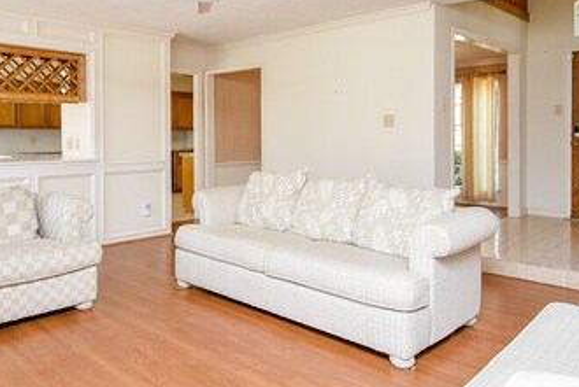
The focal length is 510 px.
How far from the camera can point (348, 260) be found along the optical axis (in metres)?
3.06

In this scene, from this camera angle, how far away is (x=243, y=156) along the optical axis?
7601 mm

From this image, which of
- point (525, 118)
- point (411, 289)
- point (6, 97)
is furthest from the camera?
point (525, 118)

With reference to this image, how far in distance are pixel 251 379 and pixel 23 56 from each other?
401cm

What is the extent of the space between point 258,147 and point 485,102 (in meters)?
3.59

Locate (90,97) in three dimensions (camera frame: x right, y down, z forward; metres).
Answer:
(-2.15, -1.05, 5.30)

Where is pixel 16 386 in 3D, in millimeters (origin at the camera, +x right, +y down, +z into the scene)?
(-1331, 927, 2509)

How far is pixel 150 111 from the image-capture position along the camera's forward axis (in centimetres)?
587

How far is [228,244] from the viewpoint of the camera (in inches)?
143

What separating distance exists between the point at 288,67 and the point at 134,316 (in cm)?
363

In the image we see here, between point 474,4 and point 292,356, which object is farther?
point 474,4

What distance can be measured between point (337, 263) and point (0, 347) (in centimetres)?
200

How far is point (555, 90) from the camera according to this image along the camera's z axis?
257 inches

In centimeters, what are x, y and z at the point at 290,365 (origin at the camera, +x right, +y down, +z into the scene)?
(0, 89, 279)

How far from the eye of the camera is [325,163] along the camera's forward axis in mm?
5815

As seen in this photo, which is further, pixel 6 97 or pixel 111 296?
pixel 6 97

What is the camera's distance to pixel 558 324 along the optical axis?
198 cm

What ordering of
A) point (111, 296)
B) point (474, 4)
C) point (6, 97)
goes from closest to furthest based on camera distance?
point (111, 296) < point (6, 97) < point (474, 4)

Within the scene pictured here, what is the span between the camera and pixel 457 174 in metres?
8.40

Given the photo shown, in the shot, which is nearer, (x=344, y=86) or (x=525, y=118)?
(x=344, y=86)

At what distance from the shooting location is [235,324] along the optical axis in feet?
11.0

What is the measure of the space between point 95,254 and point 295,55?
137 inches

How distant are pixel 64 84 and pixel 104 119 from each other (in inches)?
21.9
